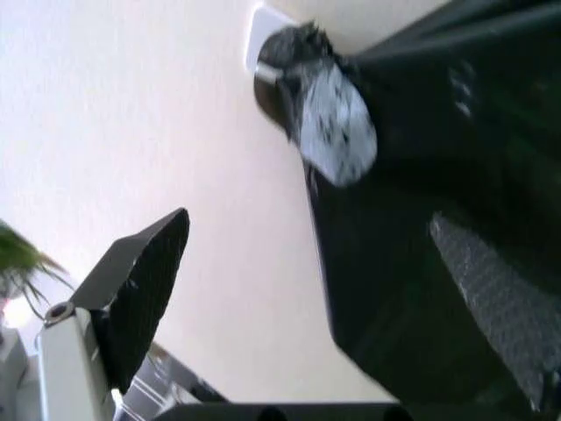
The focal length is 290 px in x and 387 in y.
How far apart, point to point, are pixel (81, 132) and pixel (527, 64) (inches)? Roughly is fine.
About 20 in
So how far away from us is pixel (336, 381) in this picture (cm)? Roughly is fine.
About 45 cm
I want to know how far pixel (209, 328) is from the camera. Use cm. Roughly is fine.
About 53 cm
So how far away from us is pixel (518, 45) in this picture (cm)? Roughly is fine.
About 15 cm
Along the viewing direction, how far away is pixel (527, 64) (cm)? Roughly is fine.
About 15 cm
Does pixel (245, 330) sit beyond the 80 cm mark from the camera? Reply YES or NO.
NO
